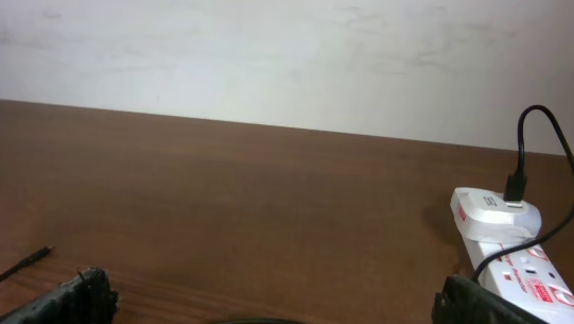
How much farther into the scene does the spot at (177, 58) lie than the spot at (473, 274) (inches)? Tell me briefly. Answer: 10.8 inches.
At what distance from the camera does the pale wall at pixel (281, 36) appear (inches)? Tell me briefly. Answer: 22.3 inches or so.
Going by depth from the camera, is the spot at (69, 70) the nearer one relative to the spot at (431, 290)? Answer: Nope.
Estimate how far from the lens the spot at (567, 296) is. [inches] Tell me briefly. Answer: Around 11.1 inches.
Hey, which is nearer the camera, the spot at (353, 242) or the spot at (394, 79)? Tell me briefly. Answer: the spot at (353, 242)
